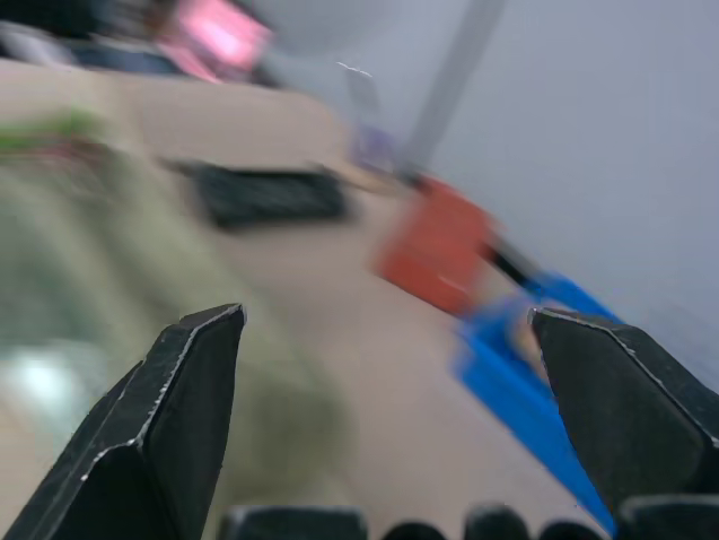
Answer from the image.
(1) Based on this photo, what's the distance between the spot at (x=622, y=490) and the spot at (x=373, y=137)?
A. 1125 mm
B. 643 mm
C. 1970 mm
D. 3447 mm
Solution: B
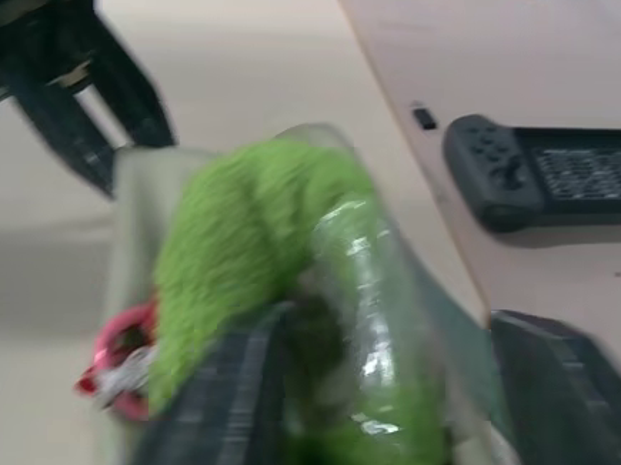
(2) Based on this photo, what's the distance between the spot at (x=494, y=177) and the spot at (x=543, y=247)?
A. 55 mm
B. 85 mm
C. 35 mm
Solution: A
